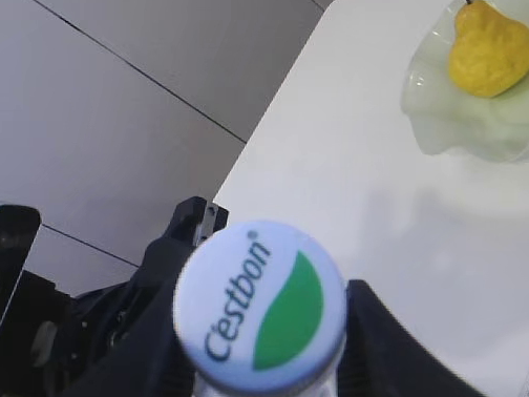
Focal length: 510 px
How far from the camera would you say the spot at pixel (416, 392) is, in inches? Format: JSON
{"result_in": 2.9}
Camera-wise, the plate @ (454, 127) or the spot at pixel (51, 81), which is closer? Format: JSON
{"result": "plate @ (454, 127)"}
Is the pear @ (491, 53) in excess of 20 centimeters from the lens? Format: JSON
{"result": true}
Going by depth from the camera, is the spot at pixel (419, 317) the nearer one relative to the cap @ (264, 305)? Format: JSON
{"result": false}
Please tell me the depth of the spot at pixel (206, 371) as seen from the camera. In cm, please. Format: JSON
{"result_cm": 8.9}
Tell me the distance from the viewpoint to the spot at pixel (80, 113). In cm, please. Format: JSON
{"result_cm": 118.1}
